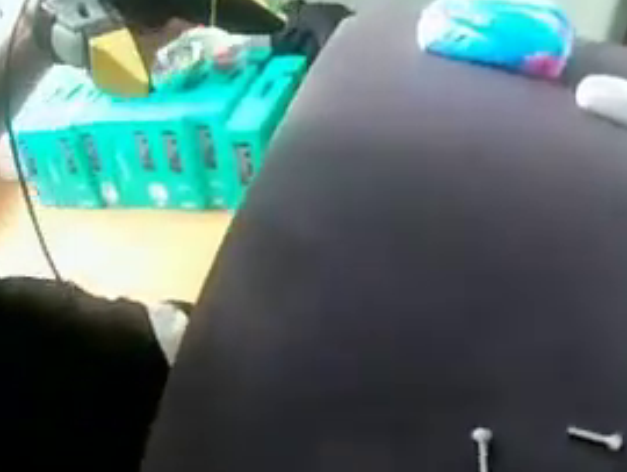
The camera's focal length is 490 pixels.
**Question:** Distance from camera: which is greater, the spot at pixel x=224, y=161 or the spot at pixel x=556, y=256? Return JSON.
**Answer:** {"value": "spot at pixel x=224, y=161"}

**Question:** depth from camera for the spot at pixel x=537, y=329
(in millimeters) Return JSON.
**Answer:** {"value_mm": 223}

**Question:** Please estimate how far the spot at pixel x=556, y=256 lies from the spot at pixel x=465, y=126. (in millimeters) Return JSON.
**Answer:** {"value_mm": 141}

**Question:** Would the spot at pixel x=182, y=359 be farther from the viewpoint than the spot at pixel x=163, y=170? Return JSON.
**Answer:** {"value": false}

**Question:** Could you estimate how far the spot at pixel x=126, y=31 is from the camera, in millimeters? Return JSON.
**Answer:** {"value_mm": 211}

**Question:** The spot at pixel x=224, y=161 from the spot at pixel x=163, y=170, distance, in millimeters? Return JSON.
**Answer:** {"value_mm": 219}

